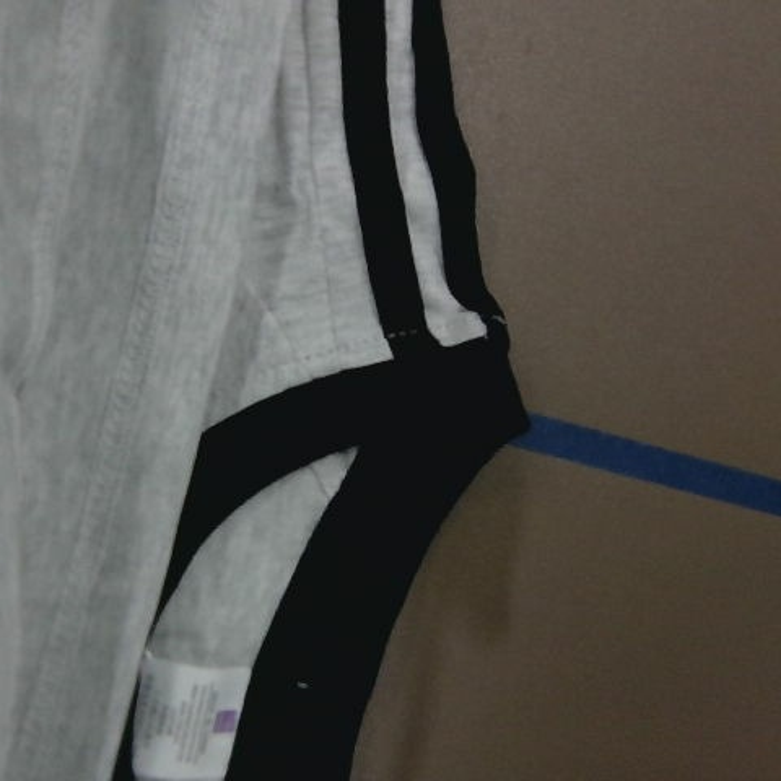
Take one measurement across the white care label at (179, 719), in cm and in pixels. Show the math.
True size ~ 2.3 cm
Edge pixels: (135, 712), (235, 729)
Size in the image = sqrt((235 - 135)**2 + (729 - 712)**2) = 101 px
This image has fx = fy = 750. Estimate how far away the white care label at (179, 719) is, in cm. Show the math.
Depth = focal length * true size / size in the image = 750 * 2.3 / 101 = 17.1 cm
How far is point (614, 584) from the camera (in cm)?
20.2
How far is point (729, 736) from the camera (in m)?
0.210
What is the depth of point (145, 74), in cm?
17.2
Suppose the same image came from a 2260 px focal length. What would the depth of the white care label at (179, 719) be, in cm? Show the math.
Depth = focal length * true size / size in the image = 2260 * 2.3 / 101 = 51.5 cm
